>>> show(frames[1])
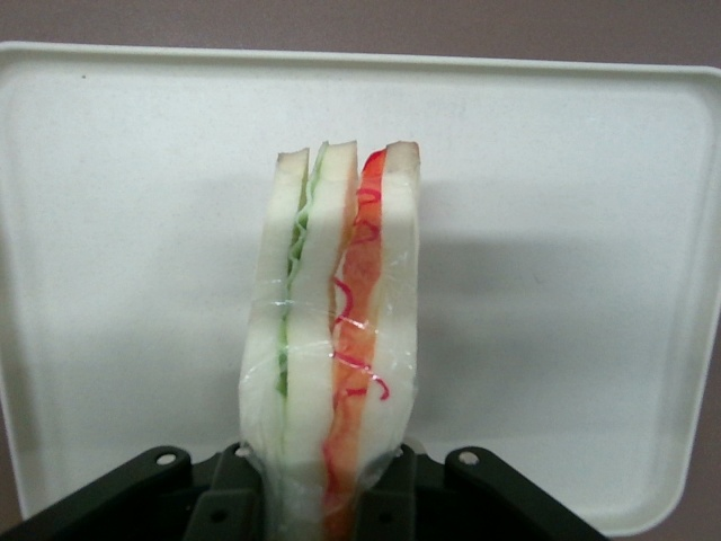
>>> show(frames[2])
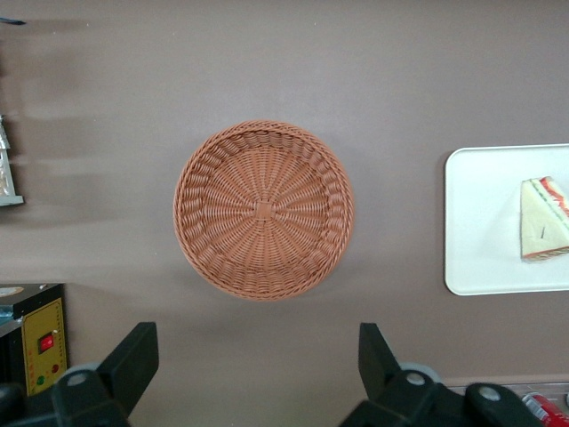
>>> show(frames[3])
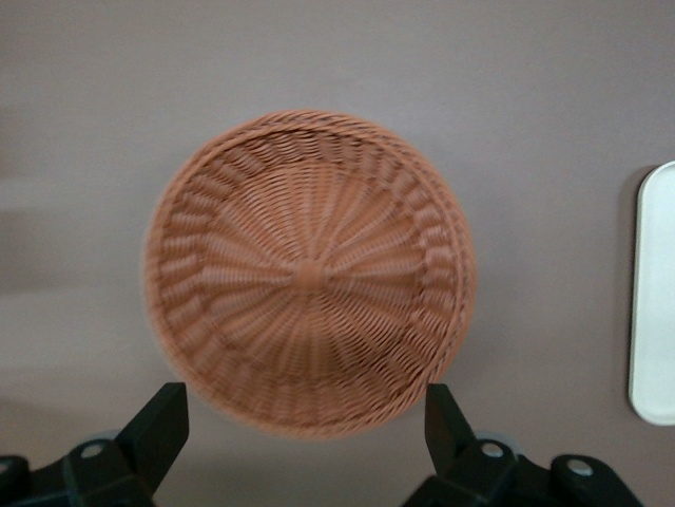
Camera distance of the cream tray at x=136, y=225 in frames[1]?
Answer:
Approximately 0.216 metres.
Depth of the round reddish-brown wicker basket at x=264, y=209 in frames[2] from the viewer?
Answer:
Approximately 0.602 metres.
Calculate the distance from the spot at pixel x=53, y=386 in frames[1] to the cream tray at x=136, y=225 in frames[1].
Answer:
Approximately 0.100 metres.
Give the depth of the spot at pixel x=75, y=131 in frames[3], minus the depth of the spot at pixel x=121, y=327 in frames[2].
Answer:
-0.231 metres.
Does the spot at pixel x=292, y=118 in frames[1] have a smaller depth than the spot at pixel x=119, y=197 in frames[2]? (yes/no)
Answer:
Yes.
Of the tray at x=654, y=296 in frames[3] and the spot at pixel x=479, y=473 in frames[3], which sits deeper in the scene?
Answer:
The tray at x=654, y=296 in frames[3].
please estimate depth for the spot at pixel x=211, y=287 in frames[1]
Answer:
Approximately 0.226 metres.
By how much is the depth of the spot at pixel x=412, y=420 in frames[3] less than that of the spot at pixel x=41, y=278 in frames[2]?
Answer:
0.187 metres.
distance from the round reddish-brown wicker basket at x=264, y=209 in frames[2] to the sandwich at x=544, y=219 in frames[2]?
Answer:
Approximately 0.469 metres.
